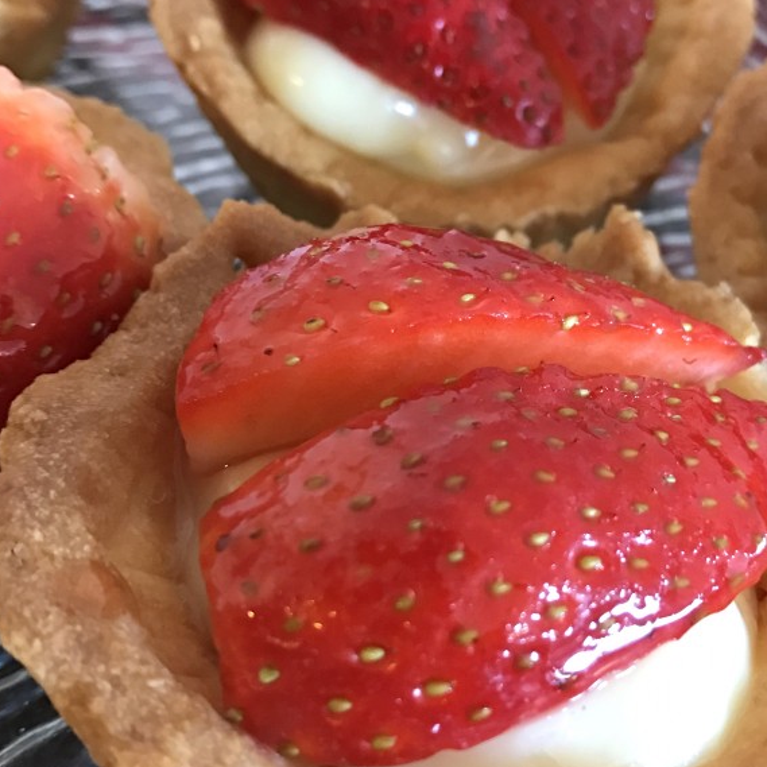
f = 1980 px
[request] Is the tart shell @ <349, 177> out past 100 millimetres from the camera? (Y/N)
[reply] Y.
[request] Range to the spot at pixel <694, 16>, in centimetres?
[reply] 18.0
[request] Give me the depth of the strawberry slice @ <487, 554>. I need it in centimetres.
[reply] 11.5
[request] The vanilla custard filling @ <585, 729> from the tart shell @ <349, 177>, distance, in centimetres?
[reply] 6.2
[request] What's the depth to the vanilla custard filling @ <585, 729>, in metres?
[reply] 0.120
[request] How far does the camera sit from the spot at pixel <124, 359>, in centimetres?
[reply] 13.5
